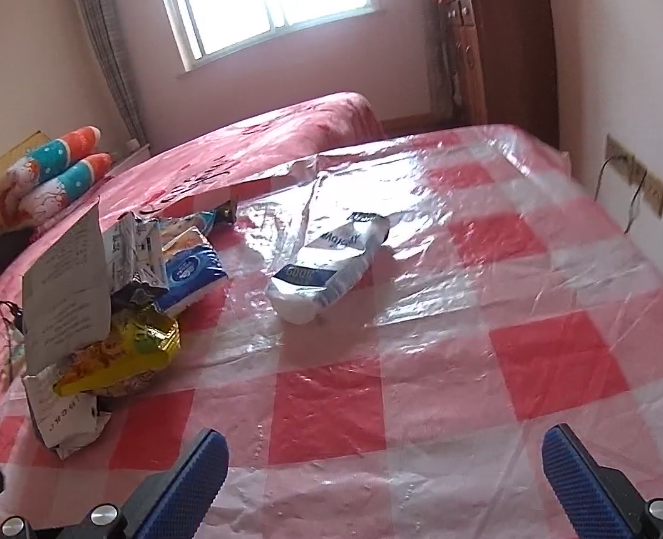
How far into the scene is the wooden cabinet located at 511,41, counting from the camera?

45.7 inches

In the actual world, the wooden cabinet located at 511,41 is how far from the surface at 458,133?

44.7 inches

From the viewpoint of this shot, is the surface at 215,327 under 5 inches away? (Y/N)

N

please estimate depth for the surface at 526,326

6.9 inches

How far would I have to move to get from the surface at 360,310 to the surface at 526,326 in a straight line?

3.7 inches

